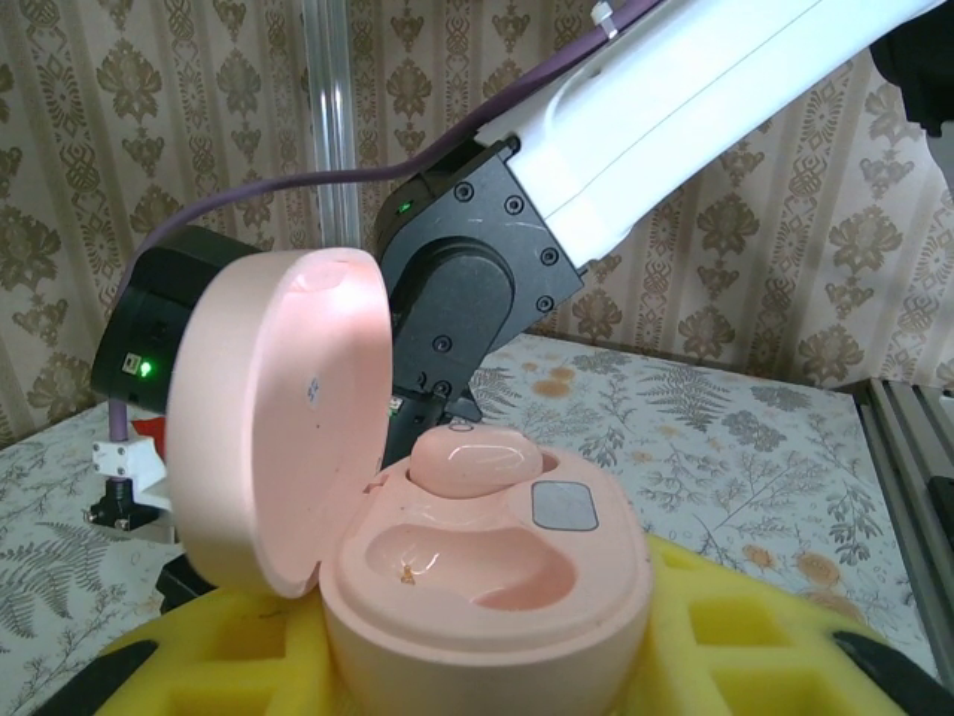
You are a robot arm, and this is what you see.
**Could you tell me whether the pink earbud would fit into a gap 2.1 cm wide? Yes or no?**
yes

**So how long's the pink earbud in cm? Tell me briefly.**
It's about 2.0 cm long.

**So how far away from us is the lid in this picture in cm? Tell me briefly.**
Around 6.6 cm.

